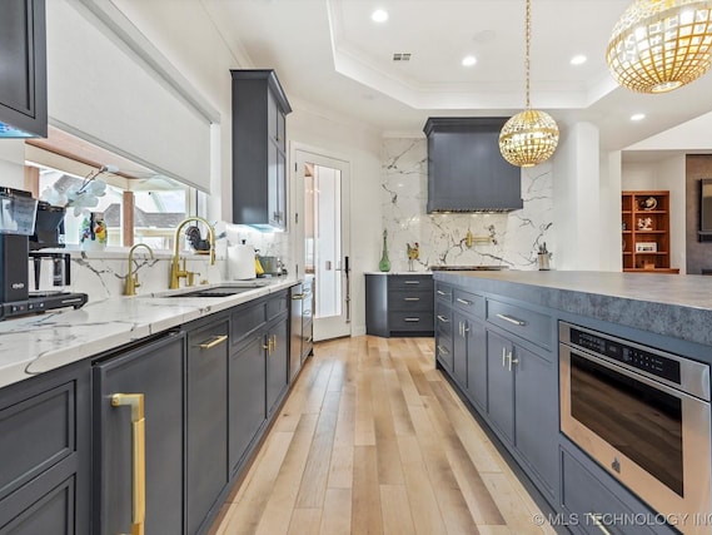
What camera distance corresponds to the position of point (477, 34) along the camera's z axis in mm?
3774

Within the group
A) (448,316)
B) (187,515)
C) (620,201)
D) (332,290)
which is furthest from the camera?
(620,201)

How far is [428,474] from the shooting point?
1.86 metres

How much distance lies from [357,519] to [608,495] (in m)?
0.93

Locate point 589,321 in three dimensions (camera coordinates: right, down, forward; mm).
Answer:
(731, 168, 1182)

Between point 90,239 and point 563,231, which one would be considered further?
point 563,231

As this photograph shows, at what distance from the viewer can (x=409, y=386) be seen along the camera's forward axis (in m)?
3.19

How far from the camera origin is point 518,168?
5.34 m

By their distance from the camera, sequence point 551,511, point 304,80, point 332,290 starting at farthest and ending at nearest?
1. point 332,290
2. point 304,80
3. point 551,511

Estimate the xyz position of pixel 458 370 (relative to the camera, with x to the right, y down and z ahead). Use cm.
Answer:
(77, 77, 284)

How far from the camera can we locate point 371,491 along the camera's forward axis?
5.65ft

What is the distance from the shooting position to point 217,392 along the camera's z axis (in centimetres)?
145

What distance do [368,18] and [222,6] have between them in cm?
132

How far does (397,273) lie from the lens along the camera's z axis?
5.13 metres

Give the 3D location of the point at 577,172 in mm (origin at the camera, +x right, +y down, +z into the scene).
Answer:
(2977, -1276, 5088)

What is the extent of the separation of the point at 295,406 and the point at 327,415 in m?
0.29

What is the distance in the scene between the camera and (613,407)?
1.07 metres

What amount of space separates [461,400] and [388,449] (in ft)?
3.10

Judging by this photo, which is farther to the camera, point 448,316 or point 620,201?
point 620,201

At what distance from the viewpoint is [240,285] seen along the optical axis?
2.76m

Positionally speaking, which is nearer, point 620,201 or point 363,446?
point 363,446

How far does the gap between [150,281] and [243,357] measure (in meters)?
0.72

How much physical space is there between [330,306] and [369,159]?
2.19 m
